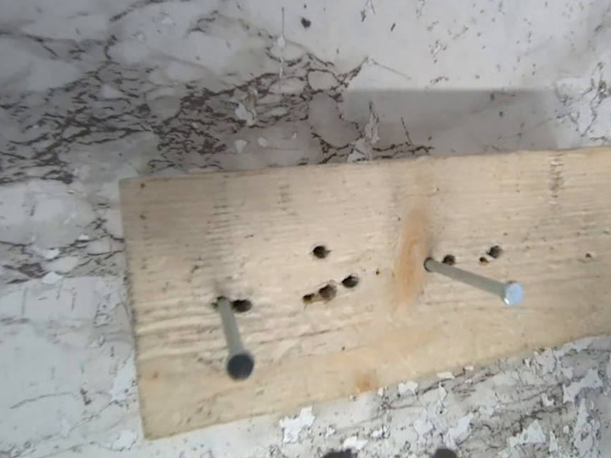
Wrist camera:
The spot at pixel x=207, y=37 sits 0.194 m from the camera.
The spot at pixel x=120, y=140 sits 0.193 m from the camera.
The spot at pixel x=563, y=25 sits 0.224 m from the camera.
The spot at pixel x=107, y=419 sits 0.203 m from the camera.
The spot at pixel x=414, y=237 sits 0.177 m from the camera.
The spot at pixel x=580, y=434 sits 0.251 m from the camera.
